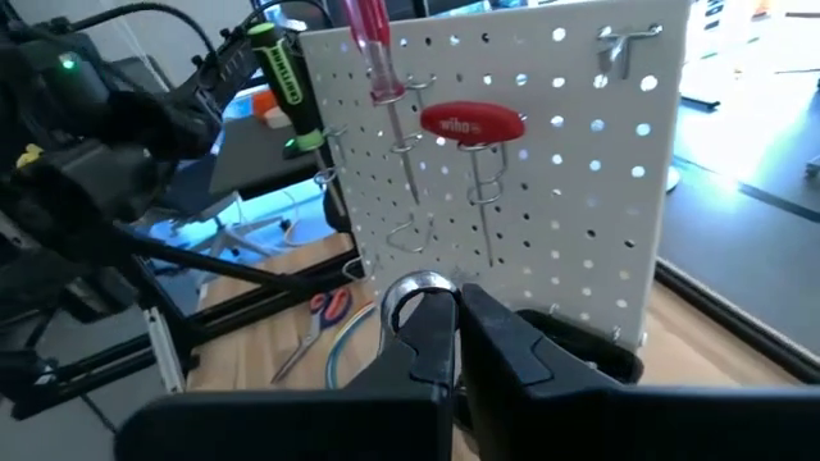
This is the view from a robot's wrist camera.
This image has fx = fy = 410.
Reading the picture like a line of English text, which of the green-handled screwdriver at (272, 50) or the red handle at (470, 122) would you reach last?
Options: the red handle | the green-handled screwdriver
the red handle
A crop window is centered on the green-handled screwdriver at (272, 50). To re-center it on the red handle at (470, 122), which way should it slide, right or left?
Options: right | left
right
